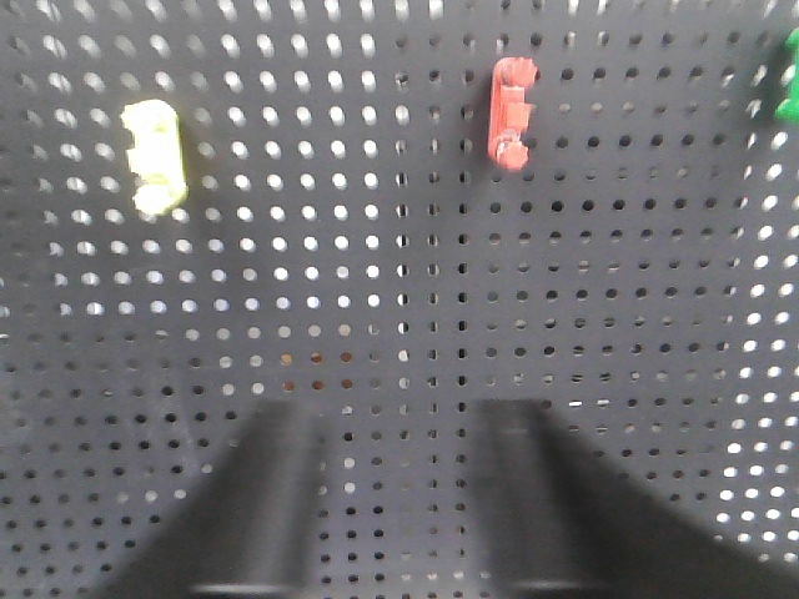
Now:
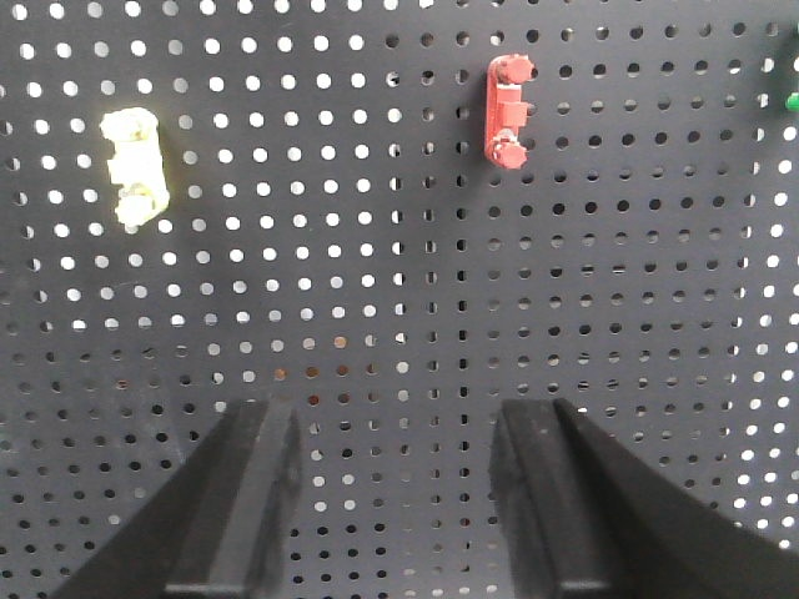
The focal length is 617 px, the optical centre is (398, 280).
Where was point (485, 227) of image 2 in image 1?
[486, 223]
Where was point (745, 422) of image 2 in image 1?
[733, 416]
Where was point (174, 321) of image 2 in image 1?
[185, 306]
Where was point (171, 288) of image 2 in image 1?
[184, 274]
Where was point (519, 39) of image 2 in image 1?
[524, 42]
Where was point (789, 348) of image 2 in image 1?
[776, 346]
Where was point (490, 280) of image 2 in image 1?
[489, 273]
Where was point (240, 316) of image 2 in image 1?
[249, 302]
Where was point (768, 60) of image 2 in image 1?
[761, 67]
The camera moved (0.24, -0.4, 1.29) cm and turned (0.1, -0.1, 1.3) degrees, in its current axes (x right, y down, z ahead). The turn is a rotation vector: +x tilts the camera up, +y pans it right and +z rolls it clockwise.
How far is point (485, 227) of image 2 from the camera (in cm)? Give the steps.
Match in image 1: (486, 223)
Lens distortion: small
Without the rotation = (486, 223) rotated by (-0.1, 0.1, -1.3) degrees = (486, 222)
Parallax in y = 222 - 227 = -5 px, too small to triangulate
Estimated depth ≈ 31.3 cm
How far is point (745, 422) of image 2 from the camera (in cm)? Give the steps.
Match in image 1: (733, 416)
Lens distortion: small
Without the rotation = (733, 416) rotated by (-0.1, 0.1, -1.3) degrees = (738, 410)
Parallax in y = 410 - 422 = -12 px
Pixels from centre = 410 - 280 = 130 px
Depth = (focal length * move down - pixels from centre * move ahead) / parallax = (617 * (-0.4) - 130 * 1.29) / (-12) = (-246.8 - 167.7) / (-12) = -414.5 / (-12) = 34.5 cm
